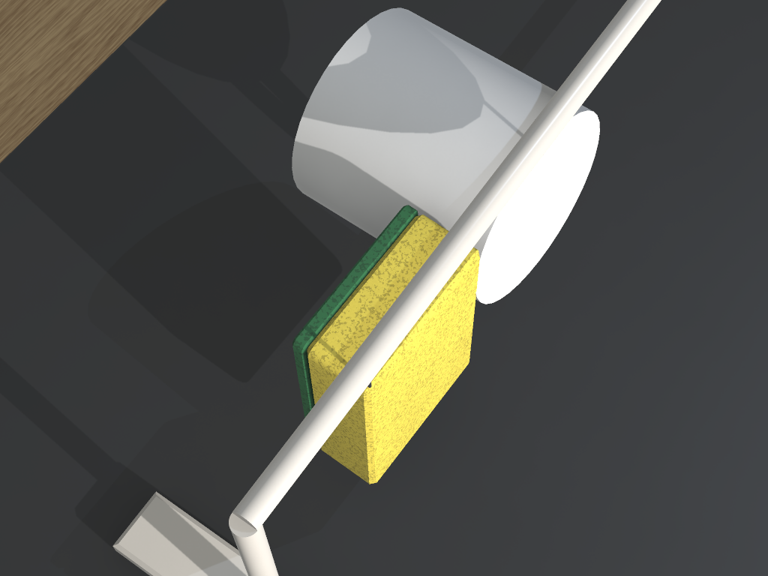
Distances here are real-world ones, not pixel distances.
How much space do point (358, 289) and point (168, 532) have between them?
167mm

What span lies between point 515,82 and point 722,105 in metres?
0.20

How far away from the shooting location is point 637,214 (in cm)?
75.3

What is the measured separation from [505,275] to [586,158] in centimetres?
6.0

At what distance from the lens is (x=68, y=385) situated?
0.72 meters

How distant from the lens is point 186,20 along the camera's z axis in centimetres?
80.3

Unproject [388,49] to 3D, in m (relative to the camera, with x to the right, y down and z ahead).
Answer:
(0.002, -0.094, 0.618)

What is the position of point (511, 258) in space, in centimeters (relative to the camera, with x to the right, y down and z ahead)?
(5.1, -1.2, 63.3)

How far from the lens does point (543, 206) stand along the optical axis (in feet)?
2.08

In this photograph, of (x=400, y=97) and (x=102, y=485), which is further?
(x=102, y=485)

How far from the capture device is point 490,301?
0.64 metres

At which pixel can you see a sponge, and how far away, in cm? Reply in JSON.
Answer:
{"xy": [411, 361], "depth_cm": 59.1}

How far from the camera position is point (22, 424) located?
71.4 centimetres

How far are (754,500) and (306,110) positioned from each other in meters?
0.27

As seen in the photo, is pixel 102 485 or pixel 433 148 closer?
pixel 433 148

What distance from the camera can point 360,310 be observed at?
1.893ft

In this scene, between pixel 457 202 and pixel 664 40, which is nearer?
pixel 457 202

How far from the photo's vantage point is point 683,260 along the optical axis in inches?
29.23
